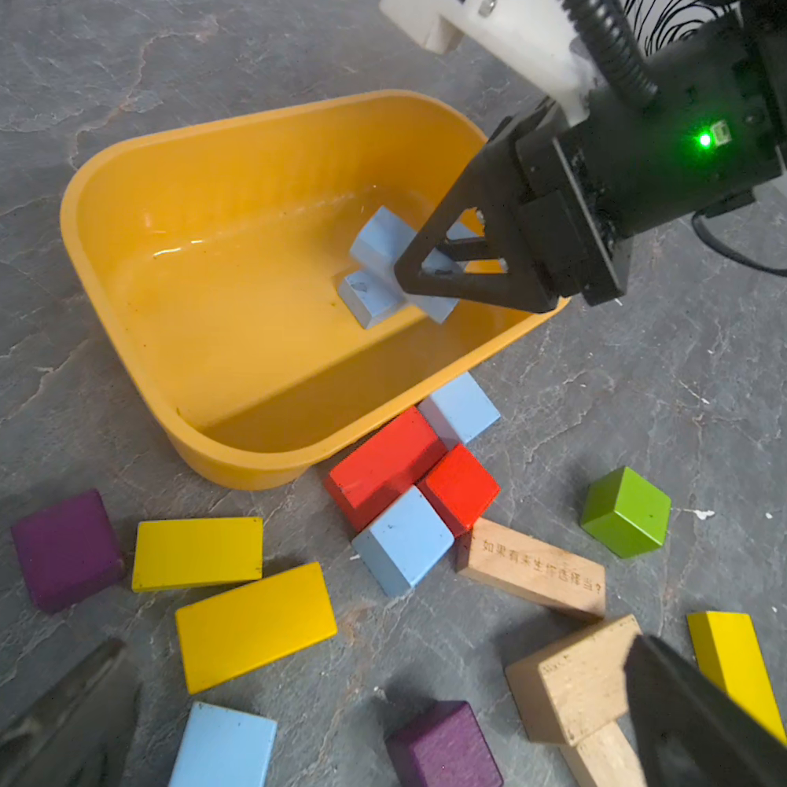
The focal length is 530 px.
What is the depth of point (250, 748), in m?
0.178
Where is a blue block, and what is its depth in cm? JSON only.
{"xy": [219, 775], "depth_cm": 17.1}
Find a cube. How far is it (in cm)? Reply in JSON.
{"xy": [628, 510], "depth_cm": 27.3}
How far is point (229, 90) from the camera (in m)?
0.375
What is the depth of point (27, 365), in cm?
24.3
